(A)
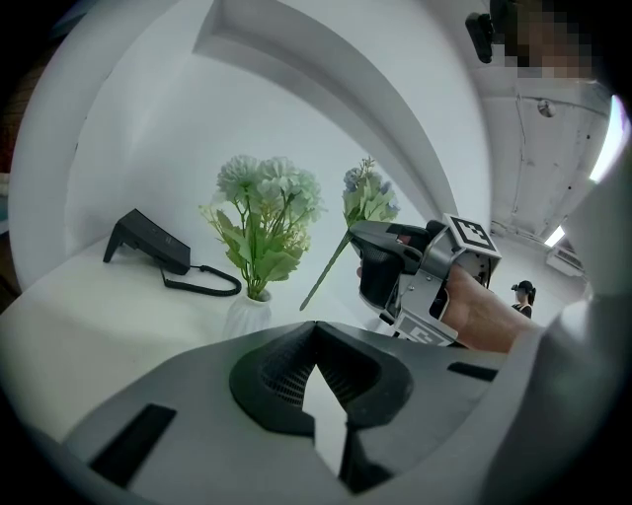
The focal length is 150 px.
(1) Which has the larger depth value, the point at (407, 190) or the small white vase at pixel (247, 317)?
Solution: The point at (407, 190) lies farther out.
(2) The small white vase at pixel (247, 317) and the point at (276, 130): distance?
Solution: About 18.3 in.
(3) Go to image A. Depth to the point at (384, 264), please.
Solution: Around 6.9 in.
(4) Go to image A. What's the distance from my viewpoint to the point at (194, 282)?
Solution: Roughly 11.2 in.
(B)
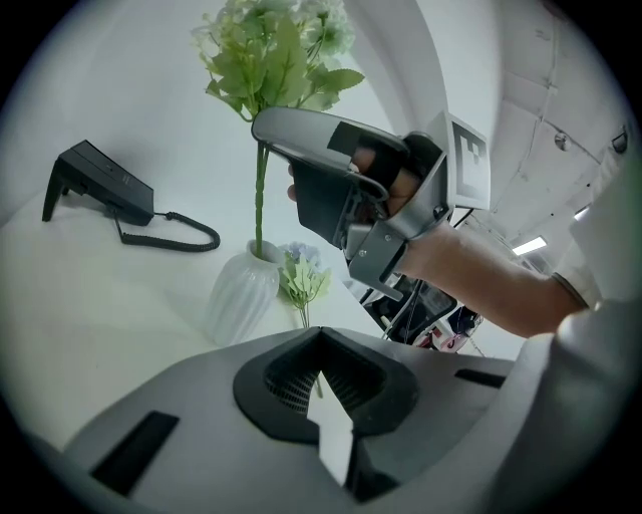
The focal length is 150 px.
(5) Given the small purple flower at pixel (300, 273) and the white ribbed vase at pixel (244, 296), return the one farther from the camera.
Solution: The small purple flower is further away.
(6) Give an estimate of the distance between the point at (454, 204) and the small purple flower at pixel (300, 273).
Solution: About 9.2 in.
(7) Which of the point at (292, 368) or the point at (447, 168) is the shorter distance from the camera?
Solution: The point at (292, 368) is closest.
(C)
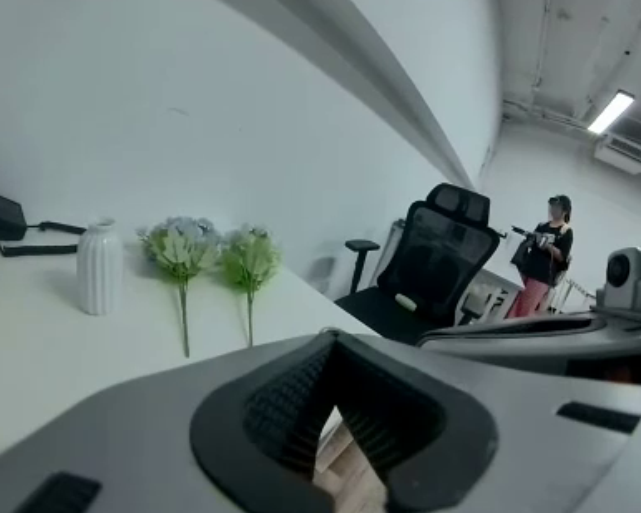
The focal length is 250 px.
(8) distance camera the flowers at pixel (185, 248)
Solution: Approximately 16.4 in.
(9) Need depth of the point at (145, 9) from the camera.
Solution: About 11.8 in.
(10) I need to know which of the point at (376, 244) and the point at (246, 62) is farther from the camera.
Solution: My answer is the point at (376, 244).
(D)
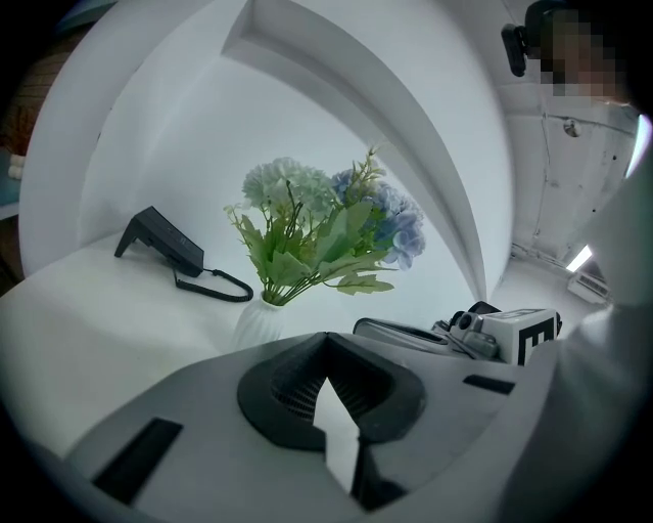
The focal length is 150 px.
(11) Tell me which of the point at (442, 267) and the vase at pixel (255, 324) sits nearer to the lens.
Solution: the vase at pixel (255, 324)
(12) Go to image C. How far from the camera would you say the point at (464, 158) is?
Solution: I'd say 82.2 in.
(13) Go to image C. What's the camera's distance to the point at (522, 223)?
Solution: The point at (522, 223) sits about 132.4 in away.
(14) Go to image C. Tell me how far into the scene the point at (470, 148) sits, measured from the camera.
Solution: Depth: 86.3 in.
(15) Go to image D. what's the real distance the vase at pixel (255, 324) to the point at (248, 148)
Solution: approx 16.8 in
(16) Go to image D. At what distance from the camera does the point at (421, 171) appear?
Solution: Its depth is about 23.1 in.
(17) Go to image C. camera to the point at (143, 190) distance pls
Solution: The point at (143, 190) sits about 20.4 in away.
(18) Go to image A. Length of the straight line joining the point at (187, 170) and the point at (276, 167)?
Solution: It's about 14.7 in.
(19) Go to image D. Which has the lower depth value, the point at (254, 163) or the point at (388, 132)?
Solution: The point at (254, 163) sits closer.
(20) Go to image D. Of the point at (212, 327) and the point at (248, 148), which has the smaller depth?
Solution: The point at (212, 327) is the nearer one.
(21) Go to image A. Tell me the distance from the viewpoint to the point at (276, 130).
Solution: Around 13.9 in.
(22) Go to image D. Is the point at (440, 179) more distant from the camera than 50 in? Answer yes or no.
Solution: no
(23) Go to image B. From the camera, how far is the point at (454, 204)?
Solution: It's about 3.8 in away.
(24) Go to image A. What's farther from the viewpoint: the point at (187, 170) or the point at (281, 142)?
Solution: The farther one is the point at (281, 142).
